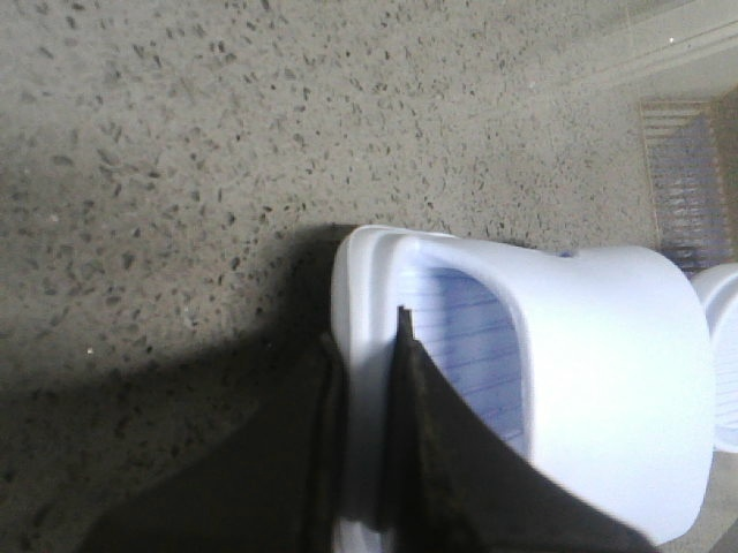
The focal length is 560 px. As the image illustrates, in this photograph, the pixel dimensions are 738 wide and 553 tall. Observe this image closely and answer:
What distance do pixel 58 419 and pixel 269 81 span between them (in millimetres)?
89

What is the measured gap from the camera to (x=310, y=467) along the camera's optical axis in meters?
0.07

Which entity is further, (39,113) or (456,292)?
(456,292)

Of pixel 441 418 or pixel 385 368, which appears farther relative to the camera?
pixel 385 368

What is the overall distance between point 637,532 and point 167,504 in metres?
0.05

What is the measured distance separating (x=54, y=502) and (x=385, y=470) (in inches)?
2.26

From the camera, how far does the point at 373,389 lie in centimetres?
11.6

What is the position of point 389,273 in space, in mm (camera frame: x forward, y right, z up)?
(133, 5, -5)

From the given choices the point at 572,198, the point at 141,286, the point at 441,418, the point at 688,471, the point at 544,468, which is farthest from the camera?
the point at 572,198

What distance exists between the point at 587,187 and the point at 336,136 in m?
0.18

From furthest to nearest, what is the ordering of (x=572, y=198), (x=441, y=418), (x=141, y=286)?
(x=572, y=198), (x=141, y=286), (x=441, y=418)

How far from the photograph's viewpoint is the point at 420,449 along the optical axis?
0.08 metres

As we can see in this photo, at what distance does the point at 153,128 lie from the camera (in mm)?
117

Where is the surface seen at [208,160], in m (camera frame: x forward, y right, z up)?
(0.126, -0.036, 0.020)

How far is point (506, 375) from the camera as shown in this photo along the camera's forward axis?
0.550 ft

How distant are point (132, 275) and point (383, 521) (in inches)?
2.66

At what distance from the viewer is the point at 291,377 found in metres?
0.10

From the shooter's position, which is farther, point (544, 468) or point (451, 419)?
point (544, 468)

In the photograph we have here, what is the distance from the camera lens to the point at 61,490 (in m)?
0.10

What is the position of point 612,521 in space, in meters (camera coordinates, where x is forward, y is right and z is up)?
(0.063, 0.027, -0.030)

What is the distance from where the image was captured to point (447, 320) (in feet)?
0.54

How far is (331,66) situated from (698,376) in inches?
5.74

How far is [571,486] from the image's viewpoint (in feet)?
0.51
